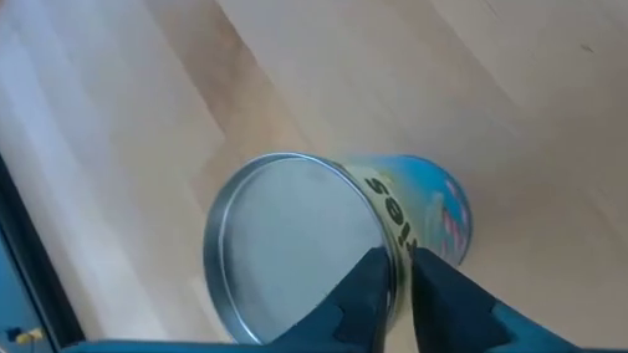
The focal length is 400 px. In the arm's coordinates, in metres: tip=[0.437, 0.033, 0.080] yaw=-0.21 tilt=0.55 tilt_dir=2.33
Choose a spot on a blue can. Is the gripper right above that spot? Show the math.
Blue can: at (331, 247)
Going straight down, the gripper lands at: (450, 237)
Gap right in the picture: about -0.015 m
Gap up in the picture: about 0.006 m (measured parallel to the ground, though from here the point appears below the landing spot)
Picture right, in the arm's axes = (cos(yaw), sin(yaw)) = (cos(-0.21), sin(-0.21)) = (0.978, -0.208)
Picture up, in the arm's axes = (-sin(yaw), cos(yaw)) = (0.208, 0.978)
Move = gap right * picture right + gap up * picture up = -0.015 * (0.978, -0.208) + 0.006 * (0.208, 0.978) = (-0.013, 0.009) m
Target = tip + move = (0.437, 0.033) + (-0.013, 0.009) = (0.424, 0.042) m
Length of the move = sqrt((-0.013)^2 + 0.009^2) = 0.016 m
Lined up (within 0.02 m)? 0.016 < 0.02, so yes
